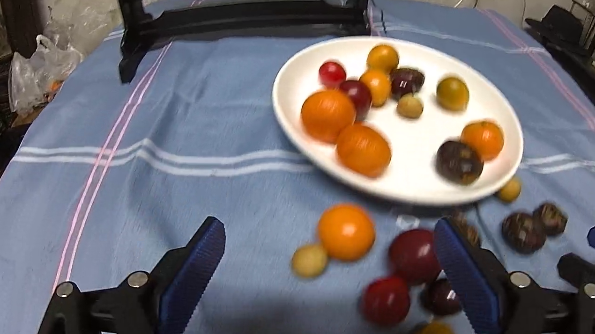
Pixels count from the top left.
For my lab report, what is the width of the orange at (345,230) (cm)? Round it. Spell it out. four centimetres
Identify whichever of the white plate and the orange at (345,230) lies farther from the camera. the white plate
